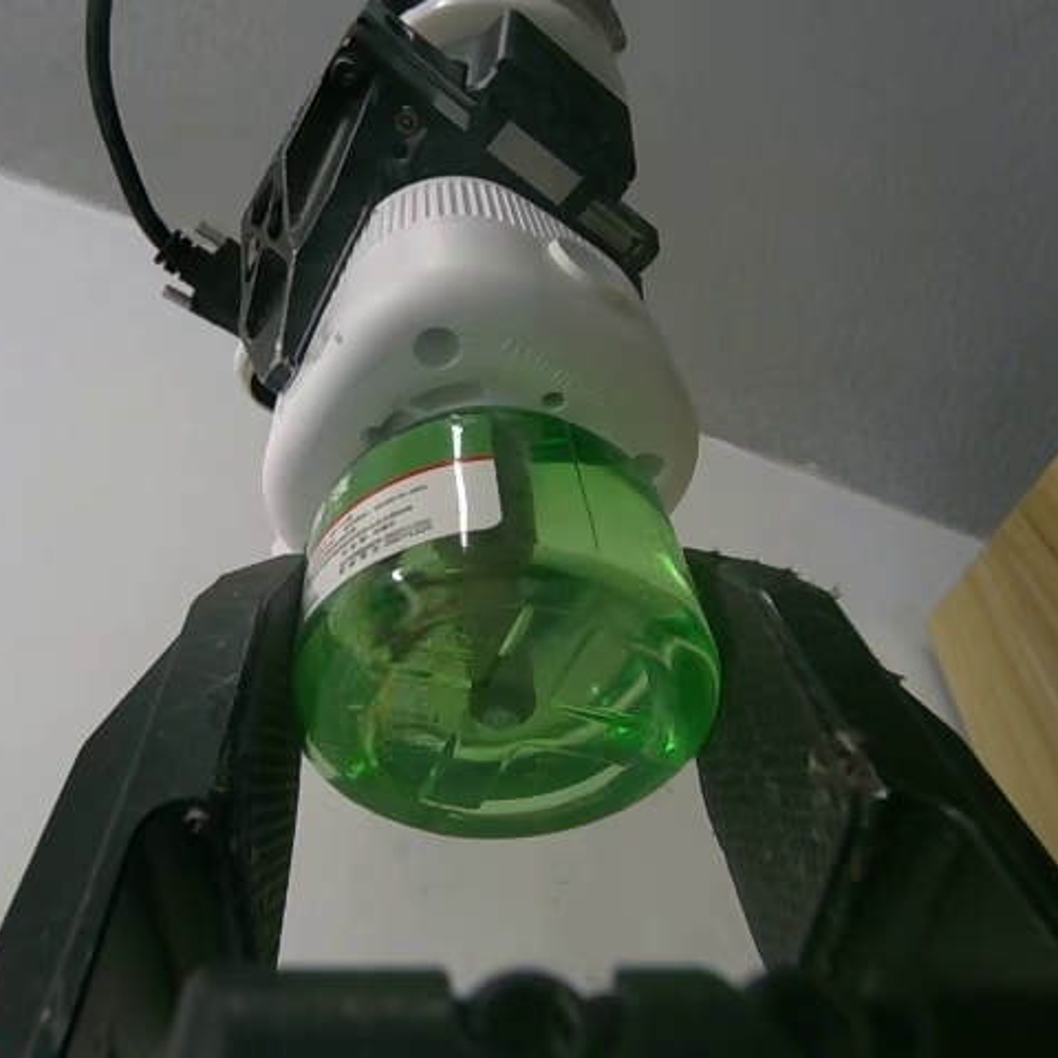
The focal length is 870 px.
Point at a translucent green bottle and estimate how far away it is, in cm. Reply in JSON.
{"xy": [508, 655], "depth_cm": 8.3}
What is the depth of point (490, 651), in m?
0.082
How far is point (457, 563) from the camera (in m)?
0.078
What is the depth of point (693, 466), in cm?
11.7
